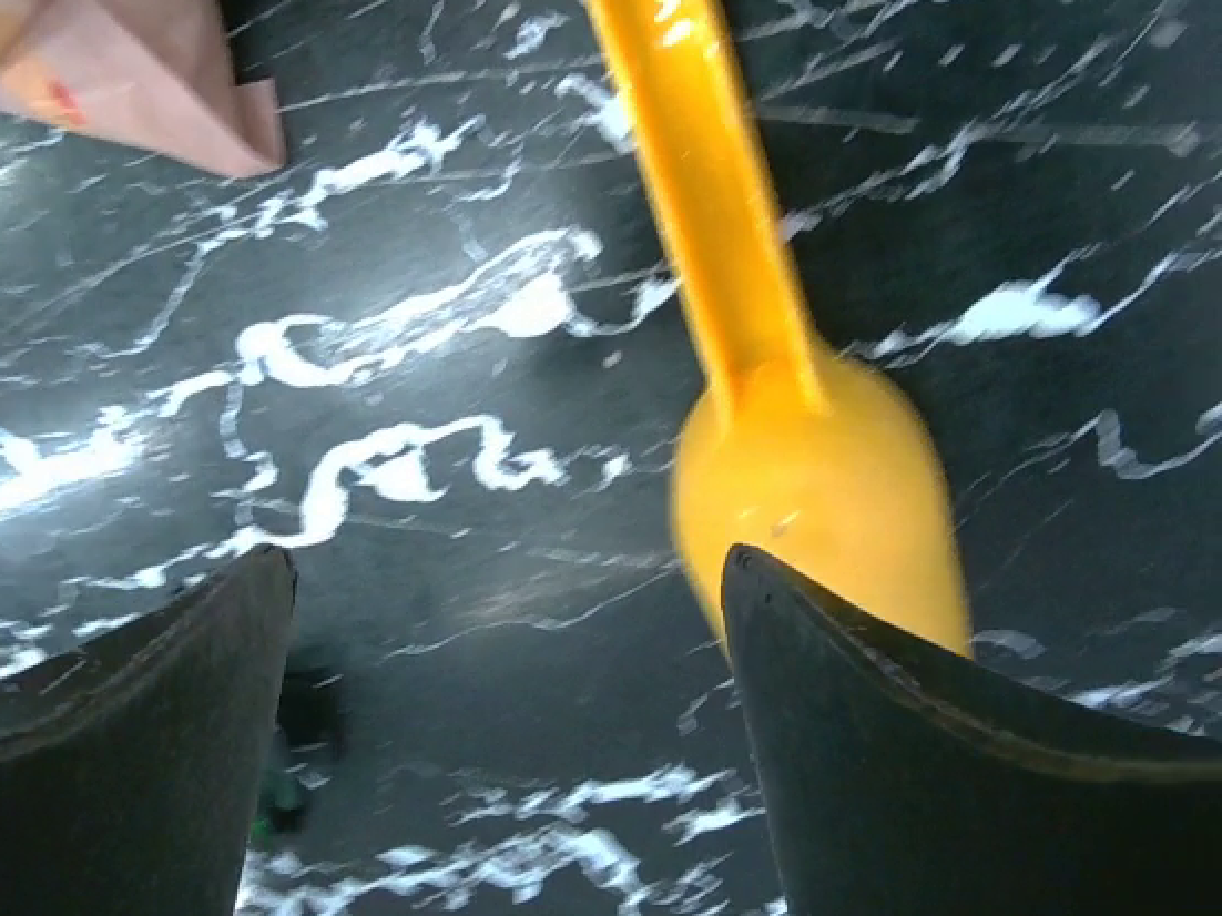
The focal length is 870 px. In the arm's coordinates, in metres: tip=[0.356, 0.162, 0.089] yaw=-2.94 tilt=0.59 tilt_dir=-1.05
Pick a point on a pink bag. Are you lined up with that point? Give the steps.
Pink bag: pixel (80, 16)
Spot straight below the gripper: (579, 431)
Gap right in the picture ≈ -0.097 m
Gap up in the picture ≈ 0.095 m
Picture right, in the arm's axes = (cos(yaw), sin(yaw)) = (cos(-2.94), sin(-2.94)) = (-0.980, -0.200)
Picture up, in the arm's axes = (-sin(yaw), cos(yaw)) = (0.200, -0.980)
Move = gap right * picture right + gap up * picture up = -0.097 * (-0.980, -0.200) + 0.095 * (0.200, -0.980) = (0.114, -0.074) m
Goal = tip + move = (0.356, 0.162) + (0.114, -0.074) = (0.470, 0.088) m
Distance to move = sqrt(0.114^2 + (-0.074)^2) = 0.136 m
Lined up (within 0.02 m)? 0.136 >= 0.02, so no
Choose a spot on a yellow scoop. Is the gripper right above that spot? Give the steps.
Yellow scoop: pixel (806, 460)
Spot straight below the gripper: (579, 431)
Gap right in the picture ≈ 0.052 m
Gap up in the picture ≈ 0.007 m, after correcting for the viewing angle (in raw pixels, the point is below the landing spot)
Picture right, in the arm's axes = (cos(yaw), sin(yaw)) = (cos(-2.94), sin(-2.94)) = (-0.980, -0.200)
Picture up, in the arm's axes = (-sin(yaw), cos(yaw)) = (0.200, -0.980)
Move = gap right * picture right + gap up * picture up = 0.052 * (-0.980, -0.200) + 0.007 * (0.200, -0.980) = (-0.050, -0.017) m
Goal = tip + move = (0.356, 0.162) + (-0.050, -0.017) = (0.306, 0.145) m
Distance to move = sqrt((-0.050)^2 + (-0.017)^2) = 0.053 m
Lined up (within 0.02 m)? 0.053 >= 0.02, so no
